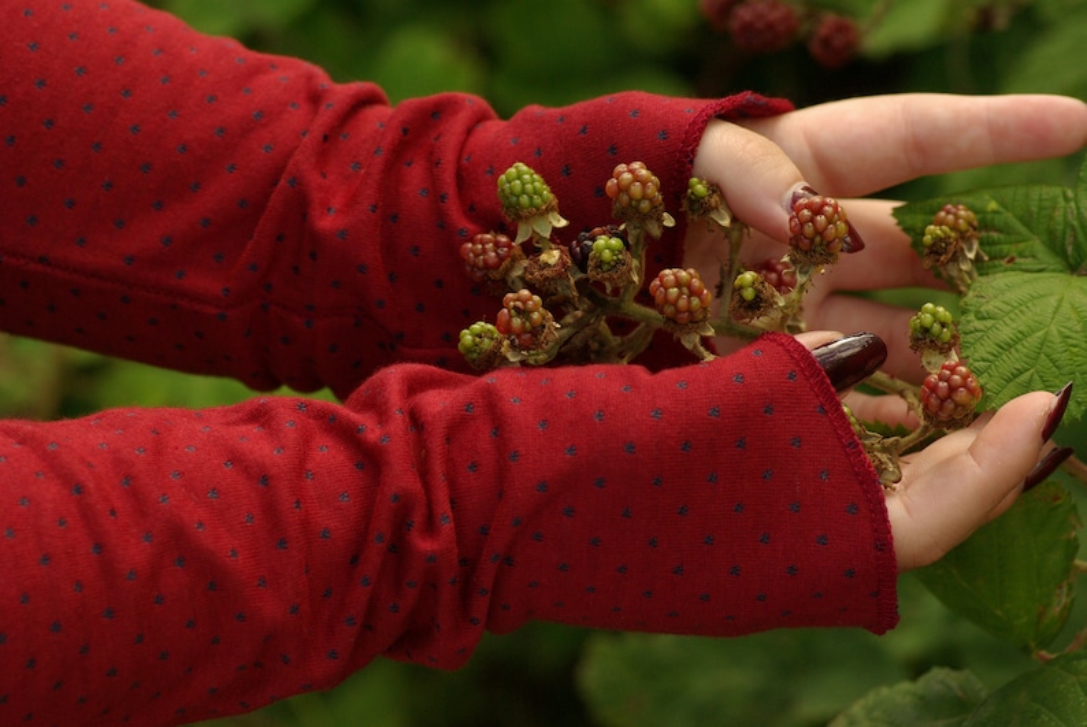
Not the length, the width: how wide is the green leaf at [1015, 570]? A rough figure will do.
5 cm
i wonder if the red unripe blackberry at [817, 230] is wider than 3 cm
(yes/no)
no
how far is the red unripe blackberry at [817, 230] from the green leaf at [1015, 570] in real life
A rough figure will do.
11 cm
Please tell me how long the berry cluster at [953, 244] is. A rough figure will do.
2 cm
